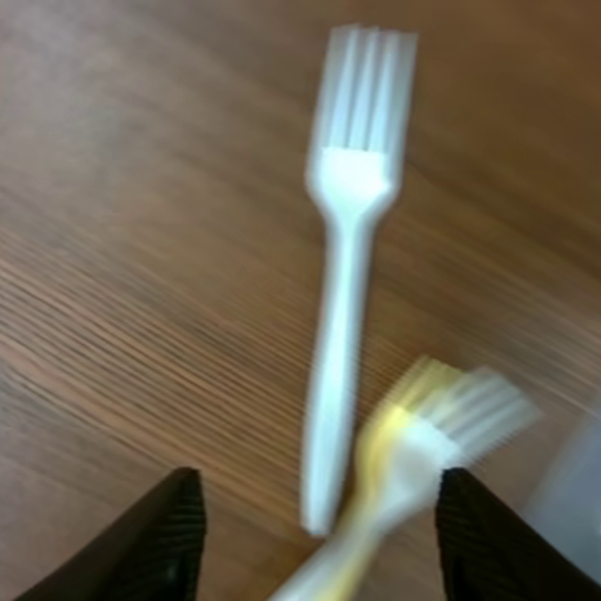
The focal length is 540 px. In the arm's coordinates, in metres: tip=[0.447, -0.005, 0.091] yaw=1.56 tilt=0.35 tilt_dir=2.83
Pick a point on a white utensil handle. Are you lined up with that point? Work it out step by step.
White utensil handle: at (334, 368)
Spot straight below the gripper: (291, 359)
Offset right in the image ≈ 0.015 m
Offset up in the image ≈ -0.003 m
Image right, in the arm's axes = (cos(yaw), sin(yaw)) = (cos(1.56), sin(1.56)) = (0.011, 1.000)
Image up, in the arm's axes = (-sin(yaw), cos(yaw)) = (-1.000, 0.011)
Move = offset right × image right + offset up × image up = 0.015 × (0.011, 1.000) + (-0.003) × (-1.000, 0.011) = (0.003, 0.015) m
Target = tip + move = (0.447, -0.005) + (0.003, 0.015) = (0.450, 0.010) m
Length of the move = √(0.003² + 0.015²) = 0.015 m
Lined up (within 0.02 m)? 0.015 < 0.02, so yes
